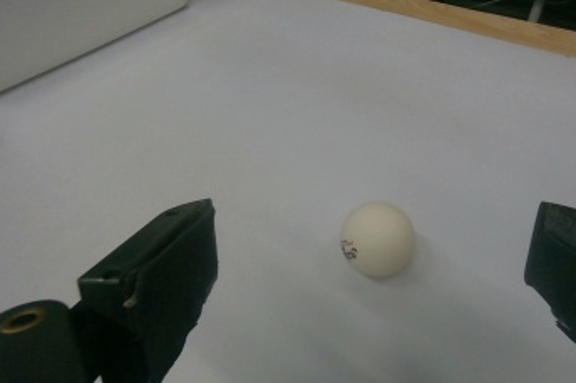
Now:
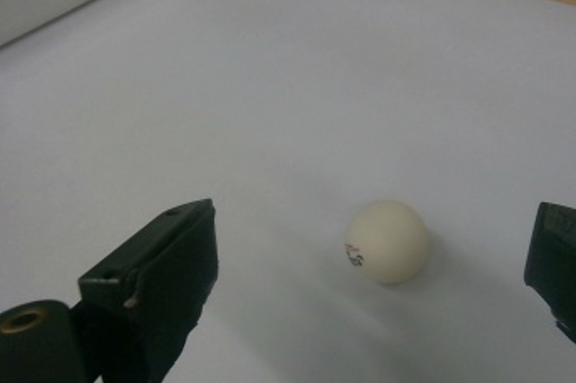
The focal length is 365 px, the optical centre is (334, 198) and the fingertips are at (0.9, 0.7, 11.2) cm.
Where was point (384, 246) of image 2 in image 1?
[377, 241]
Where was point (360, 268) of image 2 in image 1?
[354, 261]
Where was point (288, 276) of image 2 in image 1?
[286, 273]
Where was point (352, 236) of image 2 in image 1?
[347, 232]
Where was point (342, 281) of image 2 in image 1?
[335, 276]
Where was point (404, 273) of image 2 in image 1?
[394, 265]
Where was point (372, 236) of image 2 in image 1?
[367, 231]
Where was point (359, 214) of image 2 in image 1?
[352, 213]
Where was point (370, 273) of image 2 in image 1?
[363, 266]
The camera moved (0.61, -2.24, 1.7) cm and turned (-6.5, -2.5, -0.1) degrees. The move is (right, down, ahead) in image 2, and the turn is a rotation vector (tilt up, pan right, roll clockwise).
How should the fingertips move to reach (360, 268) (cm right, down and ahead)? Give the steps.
In image 1: (354, 261)
Lens distortion: small
Corrected for the turn = (354, 261) rotated by (6.5, 2.5, 0.1) degrees = (370, 219)
Shift in y = 219 - 268 = -49 px
Pixels from centre = 219 - 198 = 21 px
Depth = (focal length · move down - pixels from centre · move ahead) / shift = (365 · (-2.24) - 21 · 1.7) / (-49) = (-817.6 - 35.7) / (-49) = -853.3 / (-49) = 17.4 cm
Right of the camera = (x - centre x) · depth / focal length = (360 - 334) · 17.4 / 365 = 1.2 cm
Down from the camera = (y - centre y) · depth / focal length = (268 - 198) · 17.4 / 365 = 3.3 cm
Offset = (right, down, depth) - fingertips = (1.2, 3.3, 17.4) - (0.9, 0.7, 11.2) = (0.3, 2.6, 6.2) cm
Is that point where the fingertips would close? no
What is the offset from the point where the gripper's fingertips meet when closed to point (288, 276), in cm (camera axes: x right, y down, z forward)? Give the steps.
In image 1: (286, 273)
Lens distortion: small
Corrected for the turn = (286, 273) rotated by (6.5, 2.5, 0.1) degrees = (303, 230)
Shift in y = 230 - 276 = -46 px
Pixels from centre = 230 - 198 = 32 px
Depth = (focal length · move down - pixels from centre · move ahead) / shift = (365 · (-2.24) - 32 · 1.7) / (-46) = (-817.6 - 54.4) / (-46) = -872 / (-46) = 19.0 cm
Right of the camera = (x - centre x) · depth / focal length = (288 - 334) · 19.0 / 365 = -2.4 cm
Down from the camera = (y - centre y) · depth / focal length = (276 - 198) · 19.0 / 365 = 4.1 cm
Offset = (right, down, depth) - fingertips = (-2.4, 4.1, 19.0) - (0.9, 0.7, 11.2) = (-3.3, 3.4, 7.8) cm
Is that point where the fingertips would close? no
